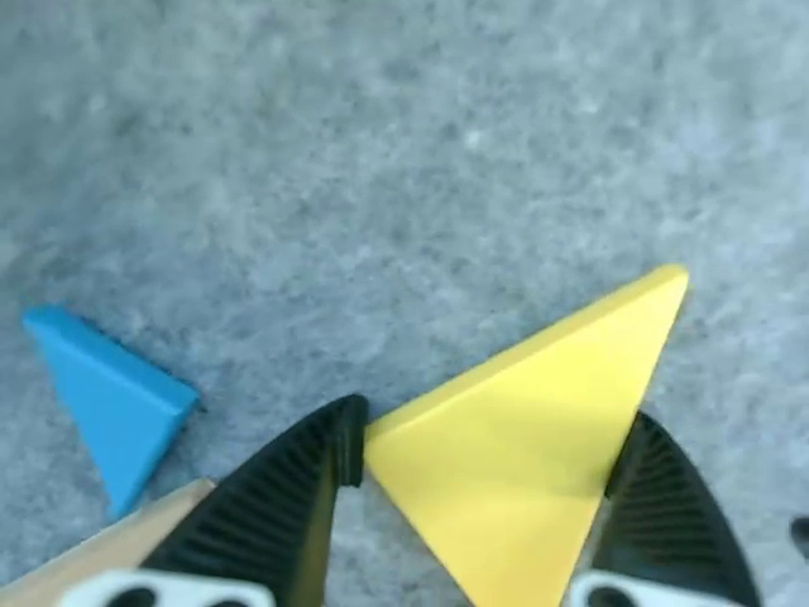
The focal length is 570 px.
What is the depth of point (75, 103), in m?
0.101
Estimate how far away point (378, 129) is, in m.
0.099
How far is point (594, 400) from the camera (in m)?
0.104
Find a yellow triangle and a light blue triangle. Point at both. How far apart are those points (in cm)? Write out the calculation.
Yellow triangle: pixel (496, 462), depth: about 10.9 cm
Light blue triangle: pixel (128, 407), depth: about 11.0 cm
Gap across the image: about 7.1 cm
Depth gap = 11.0 - 10.9 = 0.1 cm
Distance = sqrt(gap across the image^2 + depth gap^2) = sqrt(7.1^2 + 0.1^2) = 7.1 cm
